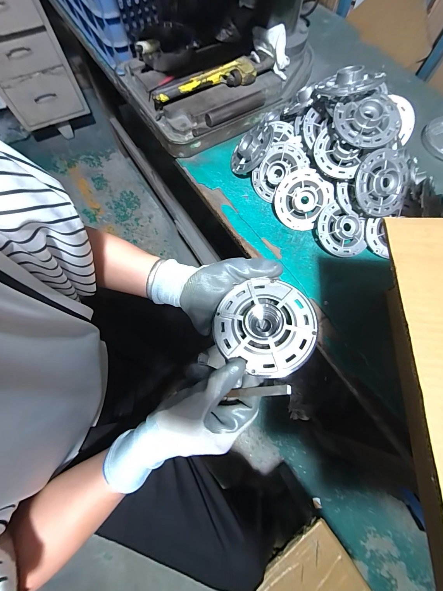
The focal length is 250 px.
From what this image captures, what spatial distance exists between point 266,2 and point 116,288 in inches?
29.92

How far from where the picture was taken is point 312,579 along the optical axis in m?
0.537

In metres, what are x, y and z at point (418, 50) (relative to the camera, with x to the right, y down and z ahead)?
(0.541, -0.672, 0.669)

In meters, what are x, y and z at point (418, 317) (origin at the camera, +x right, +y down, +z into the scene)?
(0.175, 0.019, 0.220)

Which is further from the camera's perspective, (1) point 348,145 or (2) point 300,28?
(2) point 300,28

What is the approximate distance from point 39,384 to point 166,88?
0.607 m

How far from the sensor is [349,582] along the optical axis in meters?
0.545

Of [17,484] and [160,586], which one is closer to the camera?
[17,484]

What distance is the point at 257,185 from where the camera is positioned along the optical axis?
0.523 m

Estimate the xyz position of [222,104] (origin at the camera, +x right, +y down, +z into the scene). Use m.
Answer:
(0.003, -0.419, 0.540)

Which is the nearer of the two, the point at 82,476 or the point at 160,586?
the point at 82,476

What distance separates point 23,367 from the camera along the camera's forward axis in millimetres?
233

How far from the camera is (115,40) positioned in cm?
61.5

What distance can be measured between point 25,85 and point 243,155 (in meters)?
1.388

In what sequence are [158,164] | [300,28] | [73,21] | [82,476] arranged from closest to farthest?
[82,476] < [300,28] < [73,21] < [158,164]

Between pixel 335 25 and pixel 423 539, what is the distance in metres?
1.803

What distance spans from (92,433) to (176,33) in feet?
2.846

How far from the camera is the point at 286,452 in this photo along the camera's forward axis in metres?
1.001

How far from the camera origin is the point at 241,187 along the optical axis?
53.9 cm

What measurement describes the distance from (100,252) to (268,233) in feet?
1.016

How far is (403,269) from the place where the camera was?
240mm

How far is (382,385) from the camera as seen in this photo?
39.6 centimetres

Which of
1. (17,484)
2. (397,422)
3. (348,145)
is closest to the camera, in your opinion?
(17,484)
